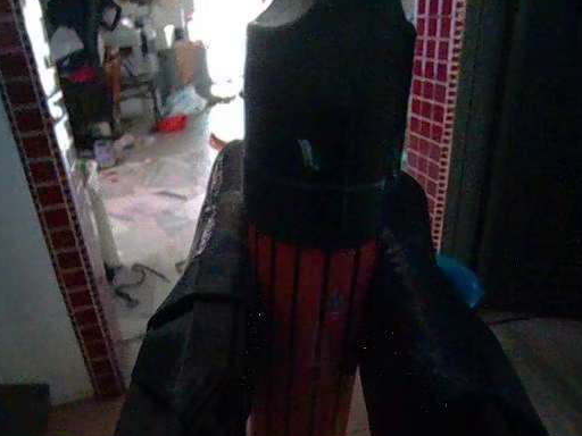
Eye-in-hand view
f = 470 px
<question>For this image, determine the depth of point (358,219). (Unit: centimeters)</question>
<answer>Its depth is about 6.5 cm.</answer>
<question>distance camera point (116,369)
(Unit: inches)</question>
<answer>44.0 in from the camera.</answer>
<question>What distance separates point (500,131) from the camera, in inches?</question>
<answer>I'd say 44.7 in.</answer>
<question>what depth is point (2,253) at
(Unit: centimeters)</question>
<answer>93.1 cm from the camera.</answer>
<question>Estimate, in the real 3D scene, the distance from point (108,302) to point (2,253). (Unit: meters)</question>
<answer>About 0.280 m apart.</answer>
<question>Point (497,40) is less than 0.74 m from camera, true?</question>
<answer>No.</answer>
